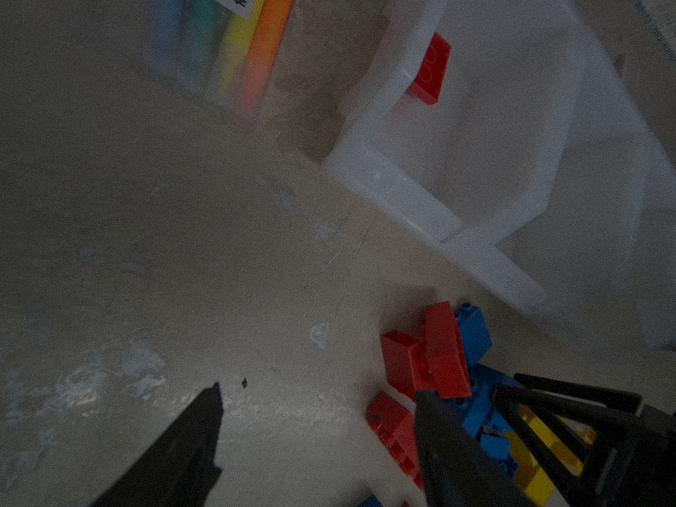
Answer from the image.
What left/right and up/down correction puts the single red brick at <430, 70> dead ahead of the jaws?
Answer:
8.9 centimetres to the right and 10.2 centimetres up
